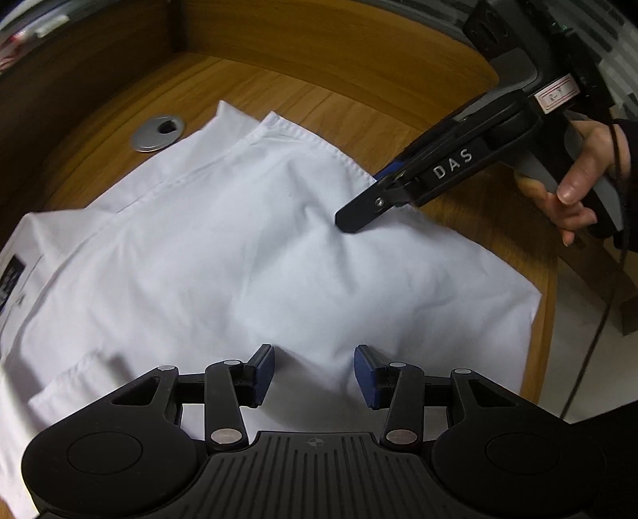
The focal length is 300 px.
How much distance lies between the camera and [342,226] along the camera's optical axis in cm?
20.5

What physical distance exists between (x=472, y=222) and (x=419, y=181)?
0.426ft

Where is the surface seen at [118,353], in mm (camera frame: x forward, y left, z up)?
(154, 123, -47)

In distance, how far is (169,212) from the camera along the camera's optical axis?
7.87 inches

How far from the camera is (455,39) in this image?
0.660 ft

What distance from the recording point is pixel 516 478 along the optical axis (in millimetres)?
40

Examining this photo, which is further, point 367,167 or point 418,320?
point 367,167

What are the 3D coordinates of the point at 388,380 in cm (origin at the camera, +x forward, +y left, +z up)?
(10.5, -2.7, -3.8)

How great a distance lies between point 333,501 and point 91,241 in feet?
0.76

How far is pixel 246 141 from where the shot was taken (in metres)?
0.23

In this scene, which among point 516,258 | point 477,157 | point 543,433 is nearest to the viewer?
point 543,433

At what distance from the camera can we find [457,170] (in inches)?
5.61

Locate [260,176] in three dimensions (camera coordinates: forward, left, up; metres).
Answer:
(0.216, 0.042, 0.077)

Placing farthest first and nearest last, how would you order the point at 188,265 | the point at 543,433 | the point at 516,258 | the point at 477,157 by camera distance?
the point at 516,258 → the point at 188,265 → the point at 477,157 → the point at 543,433

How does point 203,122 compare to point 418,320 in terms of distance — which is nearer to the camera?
point 418,320

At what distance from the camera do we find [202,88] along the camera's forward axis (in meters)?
0.30

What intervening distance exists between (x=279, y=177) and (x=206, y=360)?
138 mm

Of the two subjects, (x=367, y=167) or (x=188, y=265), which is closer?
(x=188, y=265)

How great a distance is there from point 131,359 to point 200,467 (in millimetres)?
140

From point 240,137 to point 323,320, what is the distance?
171 mm

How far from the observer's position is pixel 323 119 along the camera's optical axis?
0.960 ft

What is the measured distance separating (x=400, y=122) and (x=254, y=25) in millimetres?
224

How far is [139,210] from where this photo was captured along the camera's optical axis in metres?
0.20
